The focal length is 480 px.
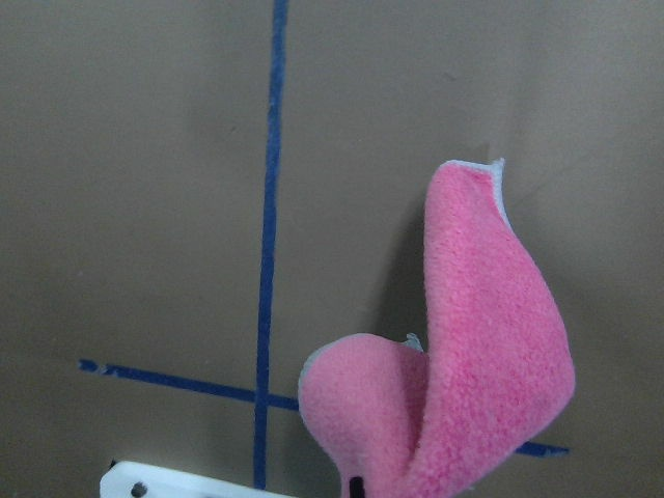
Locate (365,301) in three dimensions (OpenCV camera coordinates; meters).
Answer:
(0.022, 0.036, 0.324)

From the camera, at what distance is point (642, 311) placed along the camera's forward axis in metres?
0.286

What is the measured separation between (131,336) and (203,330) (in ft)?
0.208

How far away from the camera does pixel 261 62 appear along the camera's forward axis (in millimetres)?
304

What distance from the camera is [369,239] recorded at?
0.314m

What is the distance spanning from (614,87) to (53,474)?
52.4 cm

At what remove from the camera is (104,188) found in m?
0.350

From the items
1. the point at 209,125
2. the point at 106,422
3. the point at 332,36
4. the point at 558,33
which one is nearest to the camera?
the point at 558,33

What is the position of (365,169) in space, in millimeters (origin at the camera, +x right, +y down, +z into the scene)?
(21, -49, 304)

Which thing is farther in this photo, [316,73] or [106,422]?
[106,422]

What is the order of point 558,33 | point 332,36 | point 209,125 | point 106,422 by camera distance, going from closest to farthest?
point 558,33, point 332,36, point 209,125, point 106,422

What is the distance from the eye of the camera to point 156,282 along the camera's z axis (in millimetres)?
358

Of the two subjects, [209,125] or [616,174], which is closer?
[616,174]

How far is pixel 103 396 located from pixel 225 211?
7.73 inches

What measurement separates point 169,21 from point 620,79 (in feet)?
0.900

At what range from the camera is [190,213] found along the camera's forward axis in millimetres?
339

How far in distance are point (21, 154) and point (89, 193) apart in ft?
0.208

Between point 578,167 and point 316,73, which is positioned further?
point 316,73

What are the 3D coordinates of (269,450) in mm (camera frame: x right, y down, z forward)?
(-49, 156, 368)

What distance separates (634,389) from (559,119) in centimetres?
17.3

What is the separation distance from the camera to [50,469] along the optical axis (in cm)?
42.5

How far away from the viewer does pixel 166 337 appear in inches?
14.41

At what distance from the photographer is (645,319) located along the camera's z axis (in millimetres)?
287
